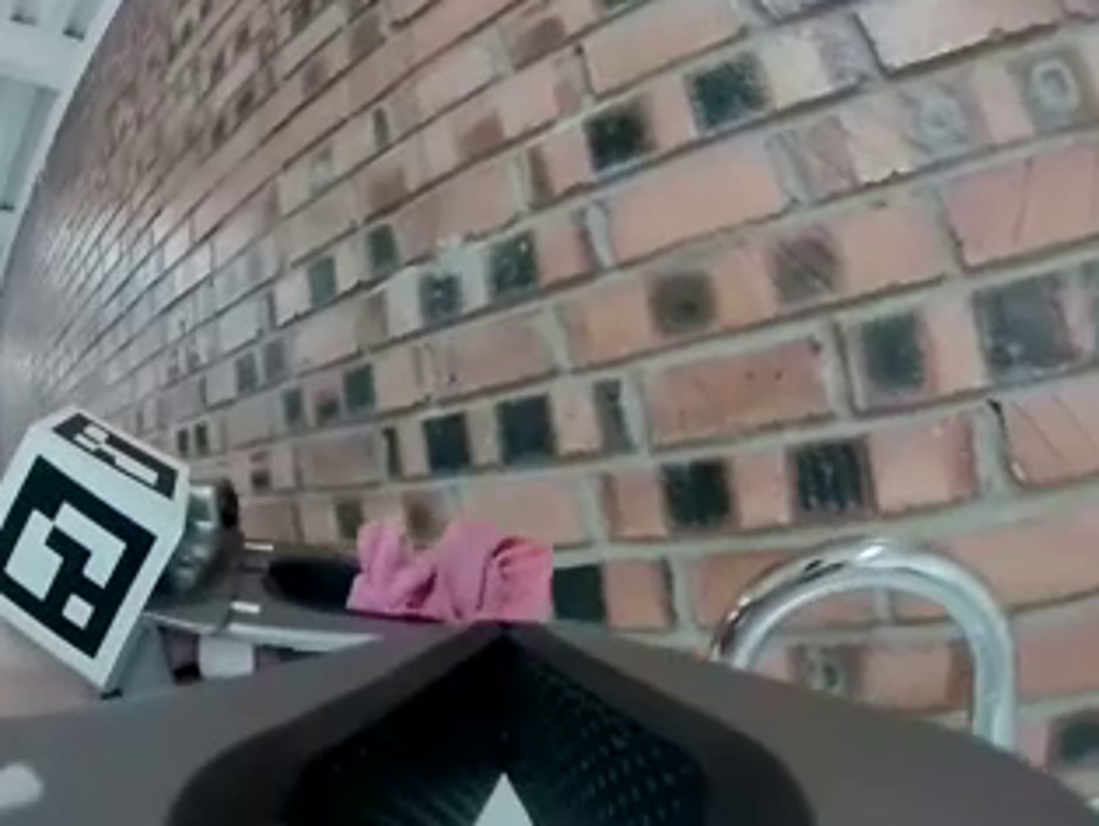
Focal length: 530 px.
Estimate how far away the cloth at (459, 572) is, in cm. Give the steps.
Physical size ≈ 8.0 cm
Endpoints: (362, 572), (551, 572)
Size in pixels = 551 - 362 = 189 px
Distance from the camera = focal length · physical size / size in pixels = 530 · 8.0 / 189 = 22.4 cm
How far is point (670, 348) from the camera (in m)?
0.322
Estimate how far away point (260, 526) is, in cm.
60.0
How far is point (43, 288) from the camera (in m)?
1.506
